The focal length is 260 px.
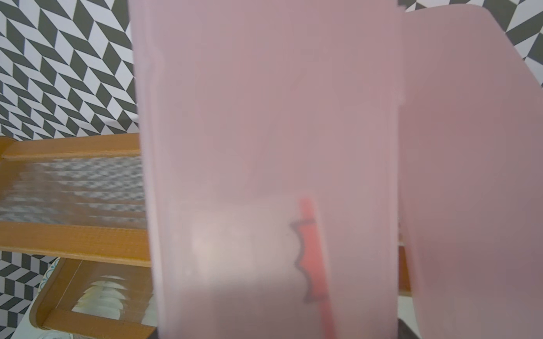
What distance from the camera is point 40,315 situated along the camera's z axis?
0.905ft

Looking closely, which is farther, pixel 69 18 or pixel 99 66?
pixel 99 66

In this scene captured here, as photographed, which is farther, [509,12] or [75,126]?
[75,126]

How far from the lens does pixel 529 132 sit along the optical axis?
139 millimetres

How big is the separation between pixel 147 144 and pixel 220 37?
1.23 inches

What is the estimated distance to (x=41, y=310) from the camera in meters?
0.280

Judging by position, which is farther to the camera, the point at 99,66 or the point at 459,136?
the point at 99,66

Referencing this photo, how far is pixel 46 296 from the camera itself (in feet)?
0.953

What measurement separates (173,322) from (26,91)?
440 mm

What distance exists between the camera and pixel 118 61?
283 mm

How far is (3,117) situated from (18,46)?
0.612 feet

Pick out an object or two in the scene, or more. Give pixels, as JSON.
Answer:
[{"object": "pink pencil case", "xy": [266, 140]}]

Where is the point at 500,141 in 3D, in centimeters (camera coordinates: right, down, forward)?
(11.3, -1.3, 13.9)

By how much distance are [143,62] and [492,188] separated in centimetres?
15.0

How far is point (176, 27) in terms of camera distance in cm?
6.3

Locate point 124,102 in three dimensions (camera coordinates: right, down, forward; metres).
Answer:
(-0.192, -0.082, 0.329)

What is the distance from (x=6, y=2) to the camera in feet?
0.824

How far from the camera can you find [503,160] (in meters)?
0.133
